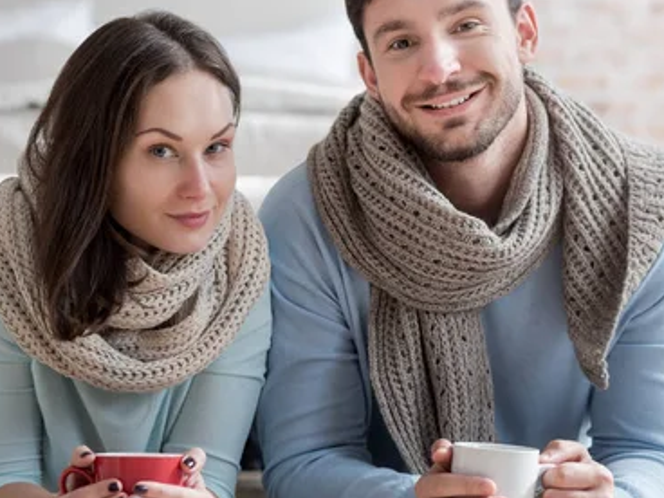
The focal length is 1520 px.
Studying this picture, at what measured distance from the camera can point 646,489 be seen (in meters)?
1.79

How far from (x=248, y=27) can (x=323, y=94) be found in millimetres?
1502

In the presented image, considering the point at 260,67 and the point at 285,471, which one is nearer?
the point at 285,471

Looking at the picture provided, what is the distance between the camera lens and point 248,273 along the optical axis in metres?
1.87

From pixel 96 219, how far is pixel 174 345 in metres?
0.18

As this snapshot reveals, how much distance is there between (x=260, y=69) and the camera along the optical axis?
3968 millimetres

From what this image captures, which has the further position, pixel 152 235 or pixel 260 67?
pixel 260 67

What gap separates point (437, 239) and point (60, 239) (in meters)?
0.46

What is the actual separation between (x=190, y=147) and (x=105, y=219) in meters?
0.14

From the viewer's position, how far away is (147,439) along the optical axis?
1.85 m

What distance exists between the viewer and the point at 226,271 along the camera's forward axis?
6.15 feet

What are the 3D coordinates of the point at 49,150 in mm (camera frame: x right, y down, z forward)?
(-333, -116, 1776)

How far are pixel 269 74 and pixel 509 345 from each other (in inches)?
81.7

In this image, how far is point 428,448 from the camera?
1948 mm

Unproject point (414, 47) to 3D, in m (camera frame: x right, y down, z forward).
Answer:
(0.10, -0.25, 1.87)

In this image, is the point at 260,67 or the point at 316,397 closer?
the point at 316,397

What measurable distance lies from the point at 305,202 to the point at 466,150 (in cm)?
24

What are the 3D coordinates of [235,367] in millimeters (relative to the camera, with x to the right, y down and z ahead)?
(-118, 144, 1847)

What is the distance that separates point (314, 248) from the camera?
1.96m

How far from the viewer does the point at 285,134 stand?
3044 mm

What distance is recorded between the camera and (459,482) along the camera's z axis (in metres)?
1.61
